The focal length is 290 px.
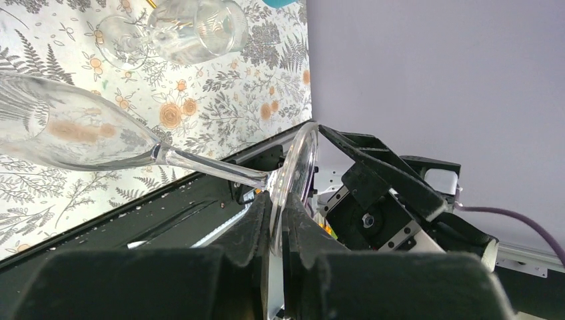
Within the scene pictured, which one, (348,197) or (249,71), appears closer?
(348,197)

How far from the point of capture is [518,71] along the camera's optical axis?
1.982 feet

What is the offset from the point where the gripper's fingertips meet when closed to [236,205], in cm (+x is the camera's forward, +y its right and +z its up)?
(47.5, -10.2, -7.2)

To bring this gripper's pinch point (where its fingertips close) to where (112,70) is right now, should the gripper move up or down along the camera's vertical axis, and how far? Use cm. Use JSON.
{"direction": "up", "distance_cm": 14.4}

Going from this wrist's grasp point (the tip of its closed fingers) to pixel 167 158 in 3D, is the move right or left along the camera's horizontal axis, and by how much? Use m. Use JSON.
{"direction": "left", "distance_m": 0.063}

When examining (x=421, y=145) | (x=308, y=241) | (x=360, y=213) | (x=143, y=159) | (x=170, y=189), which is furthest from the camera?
(x=421, y=145)

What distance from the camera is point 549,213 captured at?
2.164ft

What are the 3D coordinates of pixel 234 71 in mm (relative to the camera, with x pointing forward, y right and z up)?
(577, -99, 184)

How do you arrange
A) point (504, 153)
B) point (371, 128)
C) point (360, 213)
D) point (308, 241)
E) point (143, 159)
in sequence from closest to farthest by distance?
point (308, 241) → point (143, 159) → point (360, 213) → point (504, 153) → point (371, 128)

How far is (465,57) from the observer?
0.647m

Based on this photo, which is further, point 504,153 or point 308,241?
point 504,153

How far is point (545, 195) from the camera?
652mm

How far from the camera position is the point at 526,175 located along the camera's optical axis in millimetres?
659

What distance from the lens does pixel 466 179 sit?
0.734m

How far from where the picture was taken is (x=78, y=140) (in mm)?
160

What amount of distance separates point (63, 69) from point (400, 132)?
735mm

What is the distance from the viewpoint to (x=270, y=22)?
65.4cm

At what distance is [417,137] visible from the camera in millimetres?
765

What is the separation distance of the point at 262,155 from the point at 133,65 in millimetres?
338

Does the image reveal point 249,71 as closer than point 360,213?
No

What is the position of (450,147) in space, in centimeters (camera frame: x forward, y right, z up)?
(72.7, 42.6, 4.1)

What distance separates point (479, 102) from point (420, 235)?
21.97 inches

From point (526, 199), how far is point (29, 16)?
96.2 centimetres

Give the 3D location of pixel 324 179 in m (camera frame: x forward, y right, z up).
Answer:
(0.613, 0.086, -0.035)

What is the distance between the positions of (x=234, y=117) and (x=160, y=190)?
8.44 inches

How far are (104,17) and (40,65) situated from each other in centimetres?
10.1

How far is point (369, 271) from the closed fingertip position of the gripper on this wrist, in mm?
118
